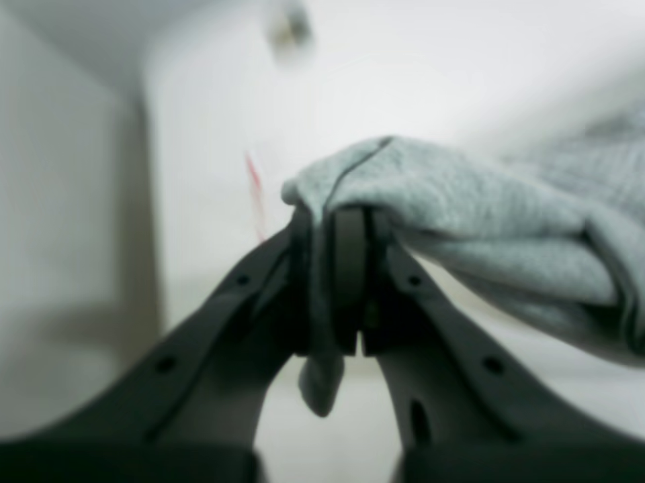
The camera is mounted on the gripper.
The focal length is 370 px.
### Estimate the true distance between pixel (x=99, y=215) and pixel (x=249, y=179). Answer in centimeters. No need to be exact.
25 centimeters

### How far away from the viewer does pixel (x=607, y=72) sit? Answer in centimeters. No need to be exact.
35 centimeters

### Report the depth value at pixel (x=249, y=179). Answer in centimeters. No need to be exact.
49 centimeters

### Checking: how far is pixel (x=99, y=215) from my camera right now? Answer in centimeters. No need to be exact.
56 centimeters

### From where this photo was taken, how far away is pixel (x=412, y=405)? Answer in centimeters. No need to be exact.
8 centimeters

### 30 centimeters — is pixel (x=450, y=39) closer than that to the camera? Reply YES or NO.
NO

